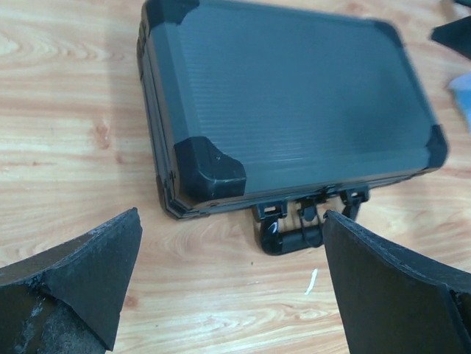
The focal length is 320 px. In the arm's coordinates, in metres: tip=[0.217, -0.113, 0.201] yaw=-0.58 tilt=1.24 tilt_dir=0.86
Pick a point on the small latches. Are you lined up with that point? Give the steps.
Small latches: at (309, 213)
Spot straight below the gripper: (162, 254)
Gap right in the picture ≈ 0.160 m
Gap up in the picture ≈ 0.050 m
Picture right, in the arm's axes = (cos(yaw), sin(yaw)) = (cos(-0.58), sin(-0.58)) = (0.836, -0.548)
Picture up, in the arm's axes = (-sin(yaw), cos(yaw)) = (0.548, 0.836)
Move = gap right × picture right + gap up × picture up = 0.160 × (0.836, -0.548) + 0.050 × (0.548, 0.836) = (0.161, -0.046) m
Goal = tip + move = (0.217, -0.113) + (0.161, -0.046) = (0.378, -0.159) m
Length of the move = √(0.161² + (-0.046)²) = 0.167 m
Lined up (within 0.02 m)? 0.167 ≥ 0.02, so no
